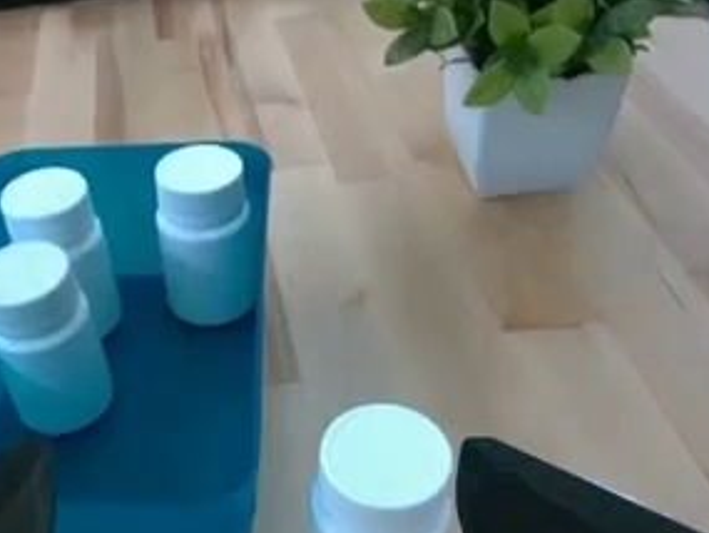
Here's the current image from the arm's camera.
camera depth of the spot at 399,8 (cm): 37
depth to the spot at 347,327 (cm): 36
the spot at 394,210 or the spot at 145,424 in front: spot at 145,424
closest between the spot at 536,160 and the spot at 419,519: spot at 419,519
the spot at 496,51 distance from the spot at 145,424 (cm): 21
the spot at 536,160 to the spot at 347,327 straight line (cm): 13
